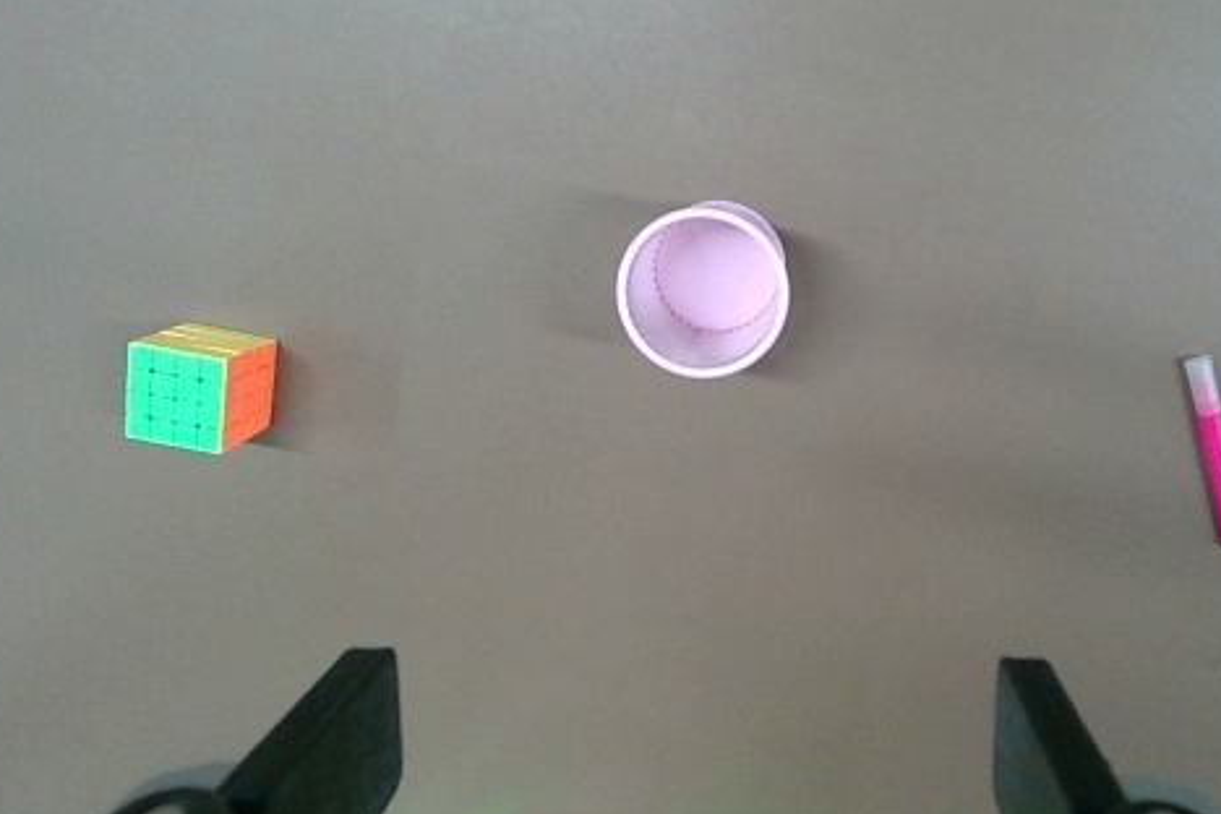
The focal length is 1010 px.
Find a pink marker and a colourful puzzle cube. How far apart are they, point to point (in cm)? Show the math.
Pink marker: at (1204, 379), depth: about 61.8 cm
Colourful puzzle cube: at (199, 379), depth: about 59.4 cm
Difference across the image: about 60.4 cm
Depth difference = 61.8 - 59.4 = 2.4 cm
Straight-line distance = sqrt(difference across the image^2 + depth difference^2) = sqrt(60.4^2 + 2.4^2) = 60.4 cm
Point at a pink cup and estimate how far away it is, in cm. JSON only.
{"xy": [705, 272], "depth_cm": 61.6}
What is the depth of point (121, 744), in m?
0.708
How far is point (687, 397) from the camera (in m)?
0.640
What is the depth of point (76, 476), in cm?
66.9
